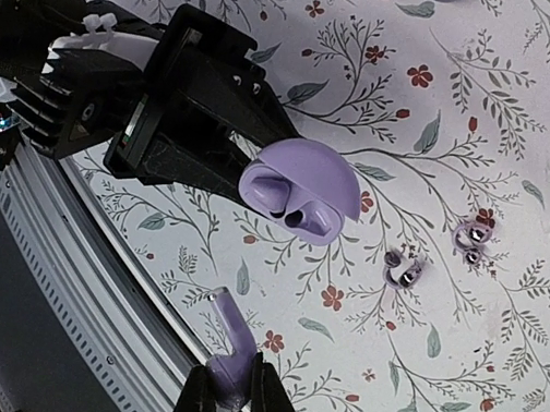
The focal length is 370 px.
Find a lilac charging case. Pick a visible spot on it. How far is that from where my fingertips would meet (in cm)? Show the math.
Where the fingertips would meet: pixel (233, 379), depth ≈ 9.3 cm
Lilac charging case: pixel (300, 185), depth ≈ 13.2 cm
Forward = object depth − fingertip depth = 13.2 − 9.3 = 3.9 cm
Right of the fingertips ≈ 2.4 cm
Down from the fingertips ≈ -5.4 cm
Total distance = √(forward² + right² + down²) = √(3.9² + 2.4² + (-5.4)²) = 7.1 cm
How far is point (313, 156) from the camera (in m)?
0.132
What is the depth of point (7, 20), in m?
0.159
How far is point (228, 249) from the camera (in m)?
0.297
